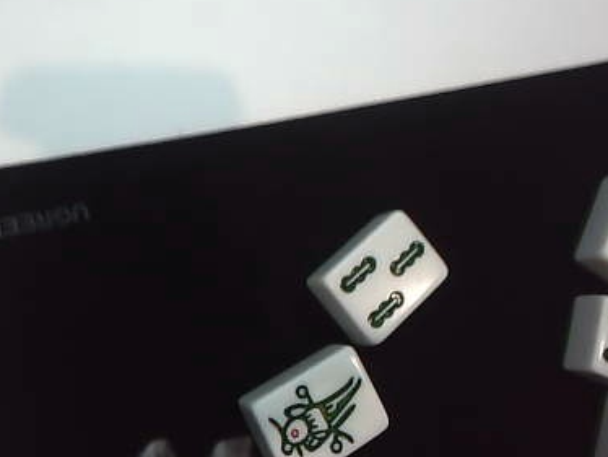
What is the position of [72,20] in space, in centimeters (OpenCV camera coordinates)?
(-8.8, -8.0, 27.4)

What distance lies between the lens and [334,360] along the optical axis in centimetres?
26.7

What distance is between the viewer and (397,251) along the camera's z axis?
0.281 m

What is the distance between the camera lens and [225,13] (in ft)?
0.974

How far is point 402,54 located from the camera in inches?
12.79

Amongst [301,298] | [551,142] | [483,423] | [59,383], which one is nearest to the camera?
[59,383]

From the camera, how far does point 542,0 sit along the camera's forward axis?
0.358m

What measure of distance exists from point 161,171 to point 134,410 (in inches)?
3.41

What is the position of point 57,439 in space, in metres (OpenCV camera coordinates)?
(-0.083, 0.071, 0.249)

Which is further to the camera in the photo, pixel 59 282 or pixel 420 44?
pixel 420 44

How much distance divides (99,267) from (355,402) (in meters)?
0.103

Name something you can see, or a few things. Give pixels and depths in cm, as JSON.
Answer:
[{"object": "bird tile", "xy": [312, 417], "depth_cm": 26.0}]

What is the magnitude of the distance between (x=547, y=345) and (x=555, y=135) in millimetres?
94

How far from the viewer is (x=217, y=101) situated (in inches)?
11.42

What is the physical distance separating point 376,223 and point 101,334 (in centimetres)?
10.9

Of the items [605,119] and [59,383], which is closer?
[59,383]

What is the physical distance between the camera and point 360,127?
1.010 feet

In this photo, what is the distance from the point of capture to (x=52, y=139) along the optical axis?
0.265 metres
